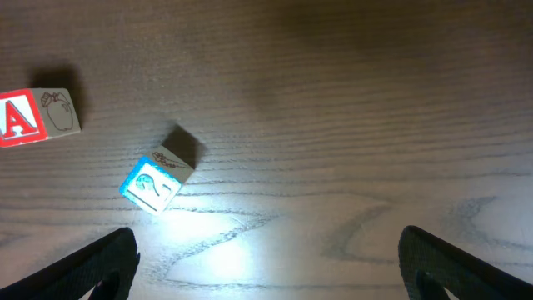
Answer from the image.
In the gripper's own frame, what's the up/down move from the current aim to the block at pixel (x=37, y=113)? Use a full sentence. The TCP, moving up or down in the tool frame to center on the block at pixel (x=37, y=113), needs to go 26mm up.
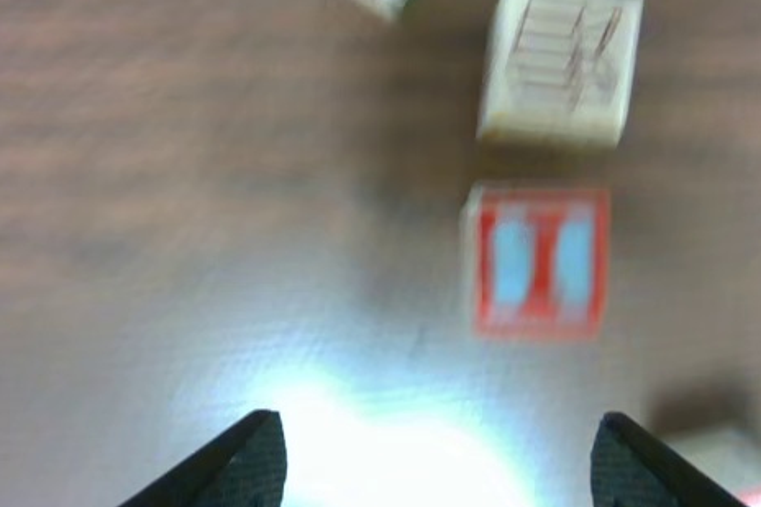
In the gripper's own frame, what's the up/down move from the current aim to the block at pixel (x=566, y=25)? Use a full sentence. The TCP, moving up or down in the tool frame to center on the block at pixel (x=566, y=25), needs to go 65mm up.
